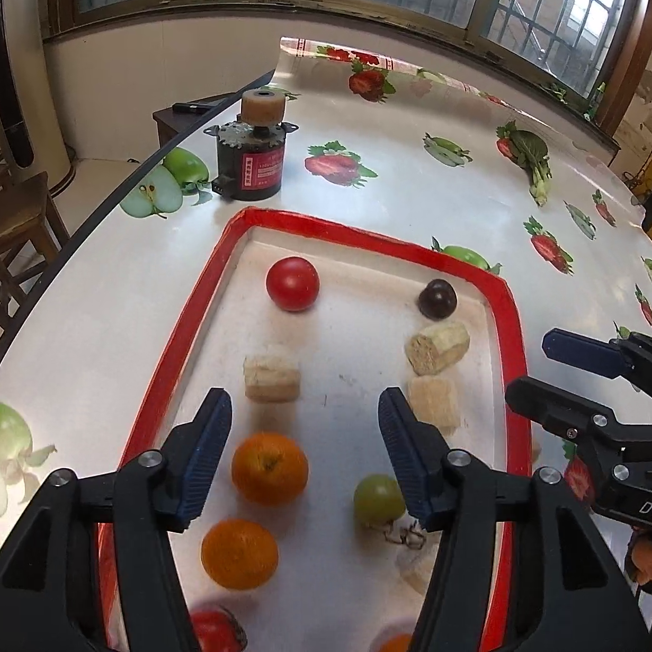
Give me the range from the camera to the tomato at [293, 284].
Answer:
Approximately 18.8 centimetres.
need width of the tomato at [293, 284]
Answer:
Approximately 3.2 centimetres.
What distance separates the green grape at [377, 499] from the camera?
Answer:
Approximately 13.0 centimetres.
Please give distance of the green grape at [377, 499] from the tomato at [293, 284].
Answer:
Approximately 12.5 centimetres.
